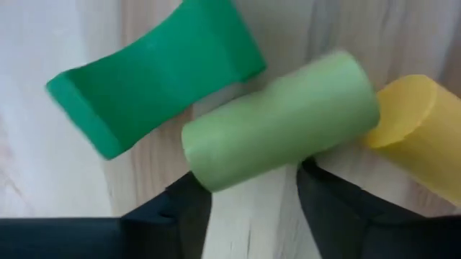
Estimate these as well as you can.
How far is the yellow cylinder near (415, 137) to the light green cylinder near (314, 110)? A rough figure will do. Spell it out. Three centimetres
